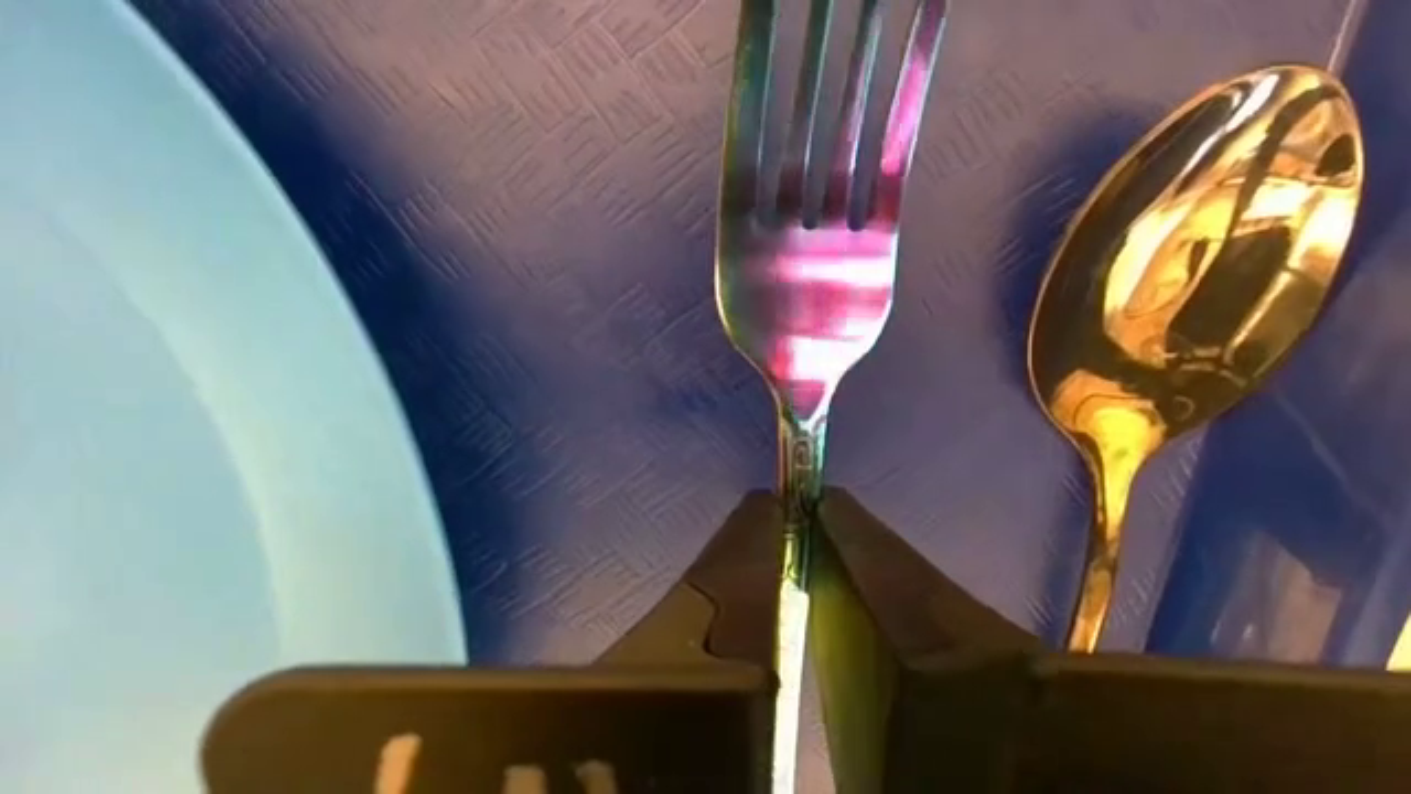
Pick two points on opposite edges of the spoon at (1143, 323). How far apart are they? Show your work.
Actual size ≈ 3.2 cm
Opposite edges: (1053, 263), (1249, 394)
Size in the image = √((1249 - 1053)² + (394 - 263)²) = 236 px
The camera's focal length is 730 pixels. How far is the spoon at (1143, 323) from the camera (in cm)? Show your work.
Depth = focal length · actual size / size in the image = 730 · 3.2 / 236 = 9.9 cm
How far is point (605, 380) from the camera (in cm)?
10.7
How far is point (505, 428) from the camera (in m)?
0.109
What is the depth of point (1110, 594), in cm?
12.6
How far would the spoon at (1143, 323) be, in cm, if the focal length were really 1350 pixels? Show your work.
Depth = focal length · actual size / size in the image = 1350 · 3.2 / 236 = 18.3 cm
